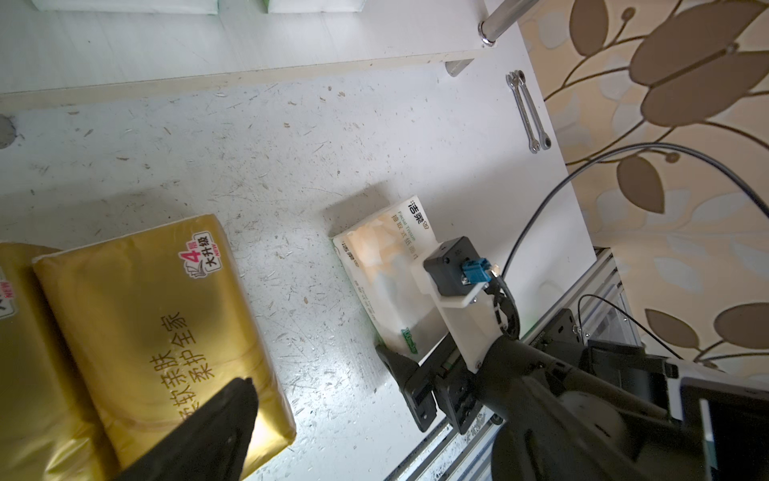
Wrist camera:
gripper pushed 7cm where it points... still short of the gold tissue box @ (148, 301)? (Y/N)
N
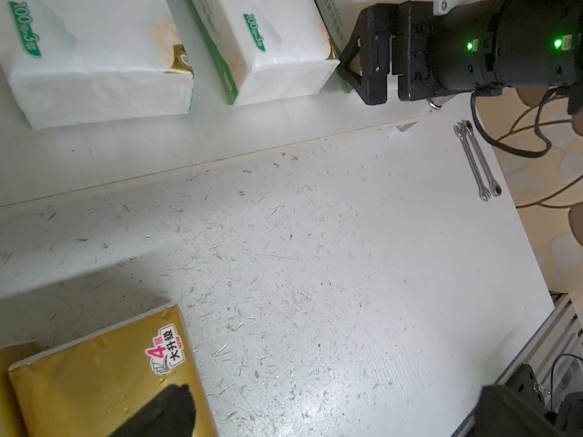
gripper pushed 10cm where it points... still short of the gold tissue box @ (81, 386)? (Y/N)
N
